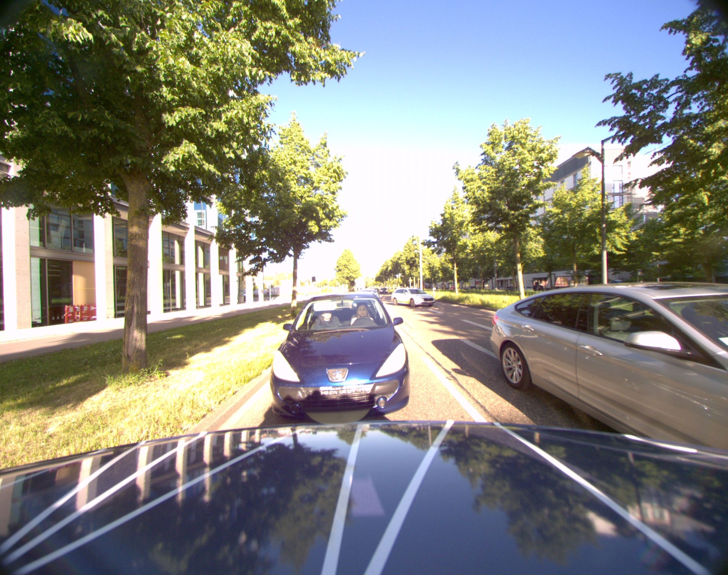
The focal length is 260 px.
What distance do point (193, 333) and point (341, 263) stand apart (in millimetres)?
43521

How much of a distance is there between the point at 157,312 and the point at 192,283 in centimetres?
439

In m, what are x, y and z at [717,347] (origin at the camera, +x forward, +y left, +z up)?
(2.48, -3.30, -0.56)

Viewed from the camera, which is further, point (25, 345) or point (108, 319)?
point (108, 319)

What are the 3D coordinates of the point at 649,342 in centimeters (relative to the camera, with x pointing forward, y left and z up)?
(213, -229, -44)

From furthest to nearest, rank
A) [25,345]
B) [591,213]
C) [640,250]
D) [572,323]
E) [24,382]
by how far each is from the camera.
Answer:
[640,250]
[591,213]
[25,345]
[24,382]
[572,323]

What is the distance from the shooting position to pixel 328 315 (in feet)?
14.5

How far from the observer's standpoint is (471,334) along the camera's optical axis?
29.2 feet

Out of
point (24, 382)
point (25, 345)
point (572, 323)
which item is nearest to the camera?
point (572, 323)

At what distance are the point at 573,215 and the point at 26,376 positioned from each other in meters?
32.1

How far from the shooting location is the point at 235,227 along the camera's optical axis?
1316cm

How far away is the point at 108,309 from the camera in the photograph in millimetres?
14772

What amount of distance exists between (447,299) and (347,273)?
24052 millimetres

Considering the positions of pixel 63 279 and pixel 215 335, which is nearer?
pixel 215 335

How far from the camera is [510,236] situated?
14.1 metres

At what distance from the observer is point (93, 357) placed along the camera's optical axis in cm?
675

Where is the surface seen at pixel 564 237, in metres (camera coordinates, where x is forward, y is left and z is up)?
(25.49, -19.29, 4.83)

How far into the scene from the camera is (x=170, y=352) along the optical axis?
23.5ft

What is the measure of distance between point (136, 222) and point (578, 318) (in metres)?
6.36

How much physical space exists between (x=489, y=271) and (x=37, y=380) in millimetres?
67601

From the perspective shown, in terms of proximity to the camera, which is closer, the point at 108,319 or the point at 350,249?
the point at 108,319

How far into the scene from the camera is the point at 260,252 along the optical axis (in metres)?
13.5

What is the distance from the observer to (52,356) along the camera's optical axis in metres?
7.15
